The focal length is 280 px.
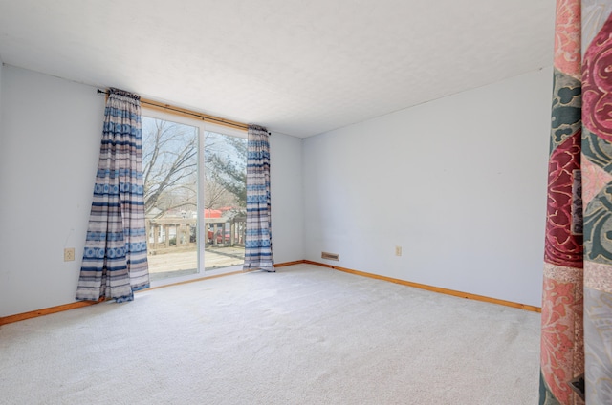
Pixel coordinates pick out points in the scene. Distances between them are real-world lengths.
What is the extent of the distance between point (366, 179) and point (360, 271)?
1308 mm

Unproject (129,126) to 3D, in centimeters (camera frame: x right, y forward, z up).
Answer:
(-187, 295, 81)

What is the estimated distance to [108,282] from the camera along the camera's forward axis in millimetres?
2768

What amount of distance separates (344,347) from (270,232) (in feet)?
7.99

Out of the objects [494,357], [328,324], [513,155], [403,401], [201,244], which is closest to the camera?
[403,401]

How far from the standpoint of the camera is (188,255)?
3.62 m

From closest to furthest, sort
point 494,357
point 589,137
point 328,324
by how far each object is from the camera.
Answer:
point 589,137, point 494,357, point 328,324

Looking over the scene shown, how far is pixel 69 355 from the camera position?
1.80 metres

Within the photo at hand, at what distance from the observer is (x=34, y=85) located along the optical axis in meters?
2.53

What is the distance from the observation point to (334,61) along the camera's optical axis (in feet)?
7.82

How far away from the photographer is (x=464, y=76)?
105 inches

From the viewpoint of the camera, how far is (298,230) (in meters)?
4.73

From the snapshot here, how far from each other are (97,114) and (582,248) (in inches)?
144

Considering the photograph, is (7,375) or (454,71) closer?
(7,375)

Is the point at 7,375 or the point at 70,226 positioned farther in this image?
the point at 70,226

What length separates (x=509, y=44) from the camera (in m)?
2.13

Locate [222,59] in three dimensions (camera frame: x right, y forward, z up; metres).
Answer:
(-0.71, 2.35, 1.21)

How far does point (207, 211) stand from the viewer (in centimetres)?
374

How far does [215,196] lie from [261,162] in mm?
821

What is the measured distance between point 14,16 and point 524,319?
436 cm

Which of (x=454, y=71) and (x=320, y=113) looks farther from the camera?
(x=320, y=113)

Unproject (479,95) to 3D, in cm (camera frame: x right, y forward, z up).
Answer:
(179, 287, 111)

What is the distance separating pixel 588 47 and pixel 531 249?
280 centimetres
